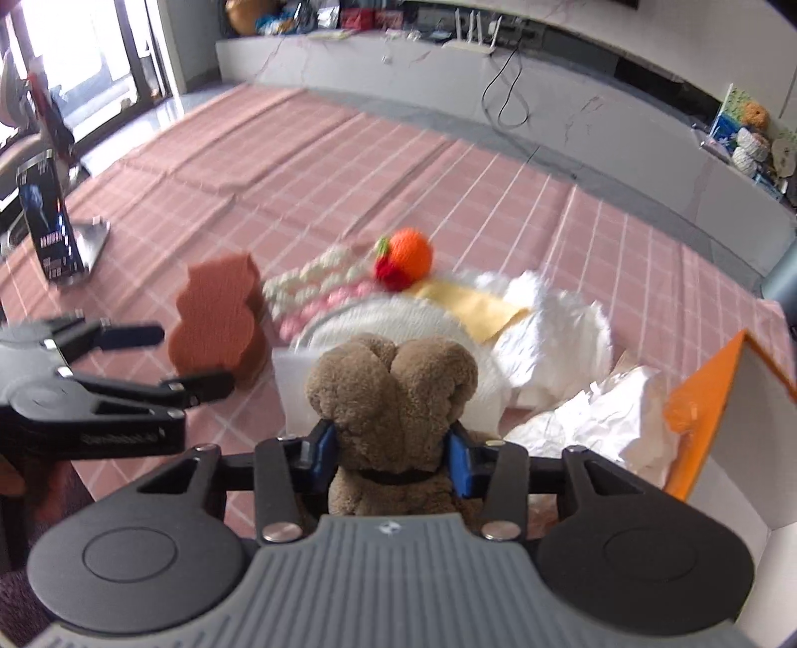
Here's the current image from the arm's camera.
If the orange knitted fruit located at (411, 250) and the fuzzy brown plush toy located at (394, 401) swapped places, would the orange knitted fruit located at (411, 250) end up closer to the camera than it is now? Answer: yes
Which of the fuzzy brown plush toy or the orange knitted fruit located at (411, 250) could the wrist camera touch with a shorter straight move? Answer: the fuzzy brown plush toy
